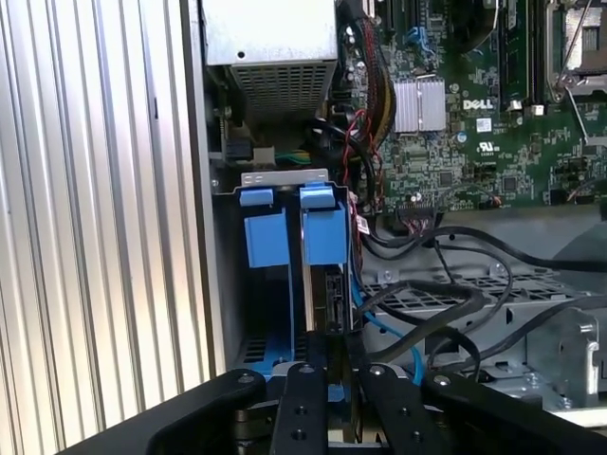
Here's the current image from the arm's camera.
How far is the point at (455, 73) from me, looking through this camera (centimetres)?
32.2 centimetres
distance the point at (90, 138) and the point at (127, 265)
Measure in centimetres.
12.0 centimetres
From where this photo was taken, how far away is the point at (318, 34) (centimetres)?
17.7 centimetres
